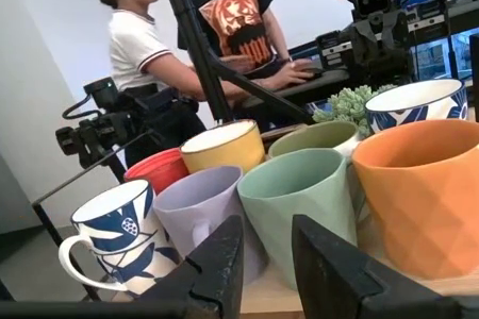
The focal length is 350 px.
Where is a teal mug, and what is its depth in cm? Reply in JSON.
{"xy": [301, 195], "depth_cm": 24.0}
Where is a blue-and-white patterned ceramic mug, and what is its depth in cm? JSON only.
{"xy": [392, 112], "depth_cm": 29.5}
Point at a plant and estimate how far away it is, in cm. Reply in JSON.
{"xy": [347, 101], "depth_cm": 44.5}
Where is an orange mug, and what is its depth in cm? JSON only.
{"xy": [441, 204], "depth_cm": 22.2}
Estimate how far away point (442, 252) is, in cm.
24.0
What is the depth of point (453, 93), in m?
0.282
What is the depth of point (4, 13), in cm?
264.2
